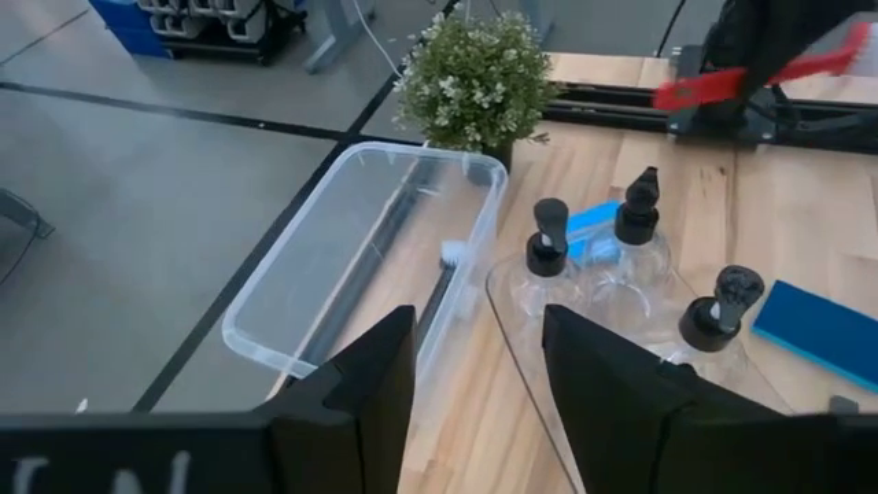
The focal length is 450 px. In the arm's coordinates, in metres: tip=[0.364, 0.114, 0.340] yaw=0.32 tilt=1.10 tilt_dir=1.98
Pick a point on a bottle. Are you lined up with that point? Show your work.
Bottle: at (626, 254)
Where the gripper would land if lowered straight down: below the picture
Offset right in the picture: about 0.103 m
Offset up in the picture: about 0.174 m
Picture right, in the arm's axes = (cos(yaw), sin(yaw)) = (cos(0.32), sin(0.32)) = (0.949, 0.315)
Picture up, in the arm's axes = (-sin(yaw), cos(yaw)) = (-0.315, 0.949)
Move = offset right * picture right + offset up * picture up = 0.103 * (0.949, 0.315) + 0.174 * (-0.315, 0.949) = (0.043, 0.198) m
Target = tip + move = (0.364, 0.114) + (0.043, 0.198) = (0.407, 0.312) m
Length of the move = sqrt(0.043^2 + 0.198^2) = 0.203 m
Lined up (within 0.02 m)? 0.203 >= 0.02, so no
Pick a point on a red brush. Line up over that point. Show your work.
Red brush: at (711, 88)
Where the gripper would land if lowered straight down: below the picture
Offset right in the picture: about 0.166 m
Offset up in the picture: about 0.233 m
Picture right, in the arm's axes = (cos(yaw), sin(yaw)) = (cos(0.32), sin(0.32)) = (0.949, 0.315)
Picture up, in the arm's axes = (-sin(yaw), cos(yaw)) = (-0.315, 0.949)
Move = offset right * picture right + offset up * picture up = 0.166 * (0.949, 0.315) + 0.233 * (-0.315, 0.949) = (0.084, 0.273) m
Target = tip + move = (0.364, 0.114) + (0.084, 0.273) = (0.448, 0.387) m
Length of the move = sqrt(0.084^2 + 0.273^2) = 0.286 m
Lined up before the move (within 0.02 m)? 0.286 >= 0.02, so no
